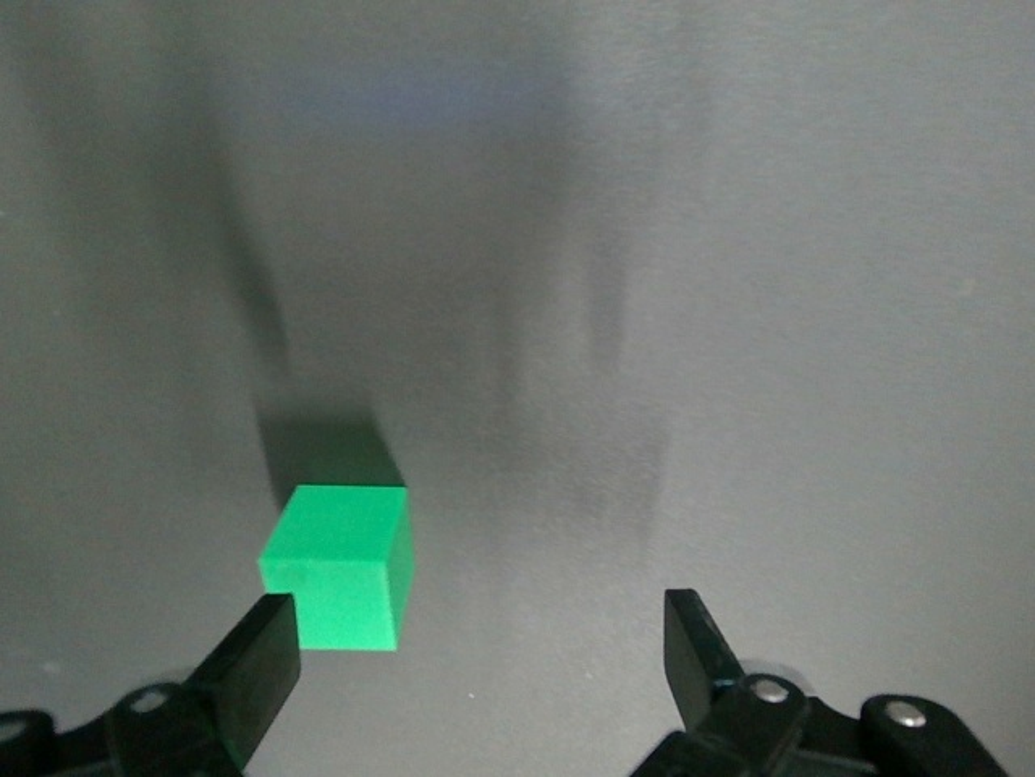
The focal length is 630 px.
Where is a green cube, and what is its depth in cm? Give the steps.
Pixel: (340, 549)
Opposite edges: (334, 647), (337, 486)
Span in the image = √((337 − 334)² + (647 − 486)²) = 161 px
True span ≈ 4.7 cm
Distance from the camera = focal length × true span / span in the image = 630 × 4.7 / 161 = 18.4 cm
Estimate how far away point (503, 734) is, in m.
0.254
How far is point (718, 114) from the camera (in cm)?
14.6
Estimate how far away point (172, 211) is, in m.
0.159
